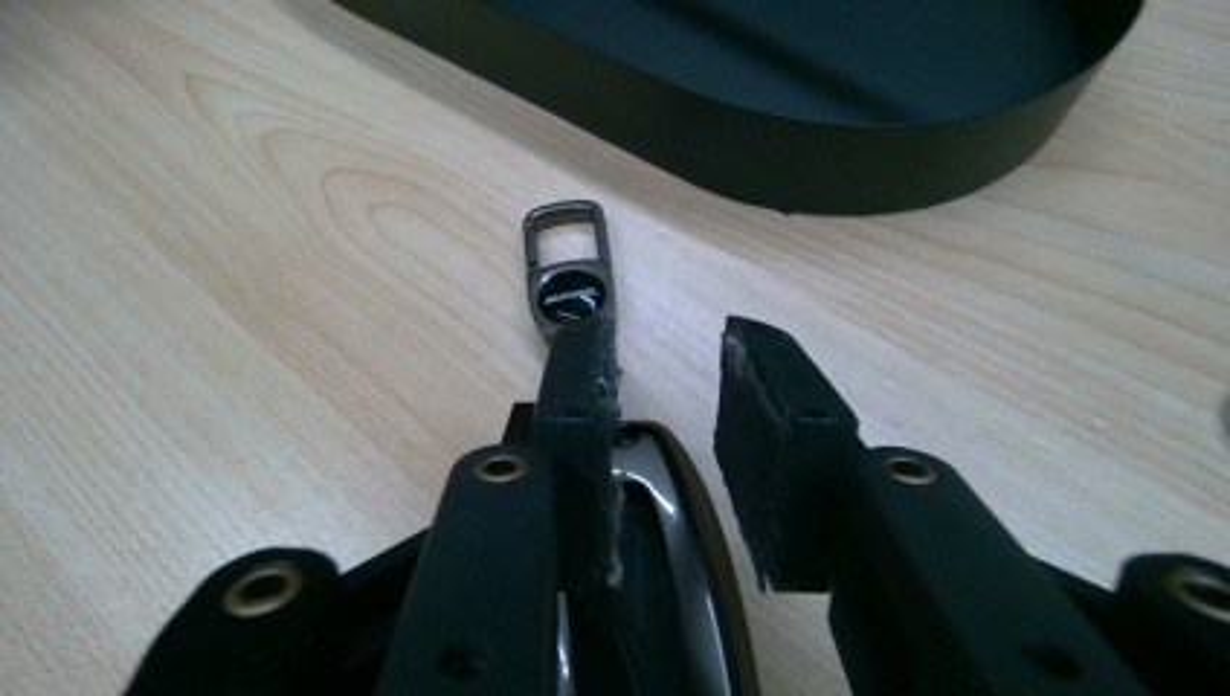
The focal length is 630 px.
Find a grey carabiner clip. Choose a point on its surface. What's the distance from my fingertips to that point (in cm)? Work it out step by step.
Where the fingertips would meet: pixel (663, 384), depth: about 11.2 cm
Grey carabiner clip: pixel (570, 285), depth: about 14.7 cm
Ahead = object depth - fingertip depth = 14.7 - 11.2 = 3.5 cm
Right of the fingertips: about -1.9 cm
Down from the fingertips: about -2.1 cm
Straight-line distance = sqrt(ahead^2 + right^2 + down^2) = sqrt(3.5^2 + (-1.9)^2 + (-2.1)^2) = 4.5 cm
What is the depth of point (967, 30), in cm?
19.1
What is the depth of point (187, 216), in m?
0.177
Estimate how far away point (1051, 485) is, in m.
0.127
